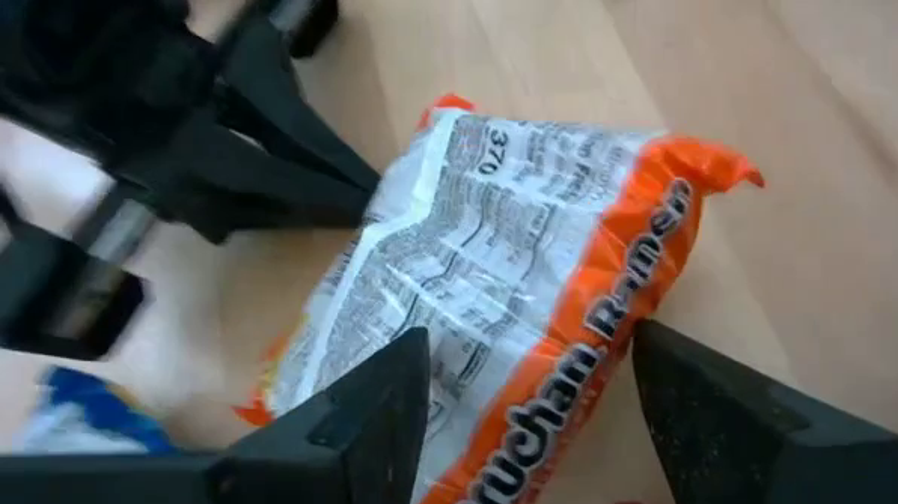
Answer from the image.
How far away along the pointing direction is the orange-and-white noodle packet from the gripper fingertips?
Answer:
1.1 cm.
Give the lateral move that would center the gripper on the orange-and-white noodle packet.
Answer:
1.1 cm to the left.
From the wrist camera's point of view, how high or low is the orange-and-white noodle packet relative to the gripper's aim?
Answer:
0.5 cm up.
